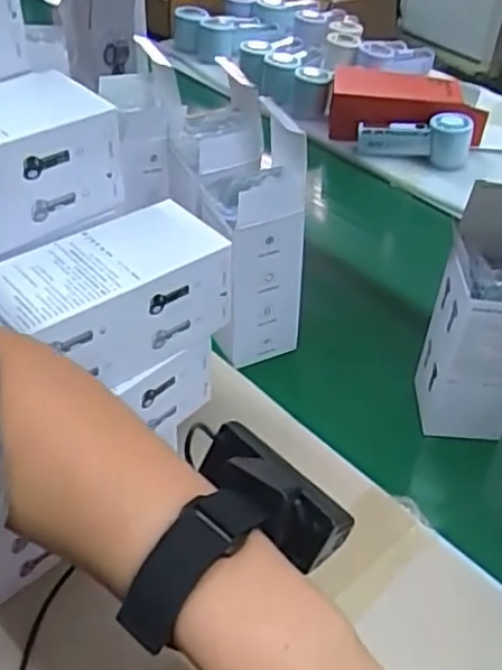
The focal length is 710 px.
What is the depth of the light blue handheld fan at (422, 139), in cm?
99.4
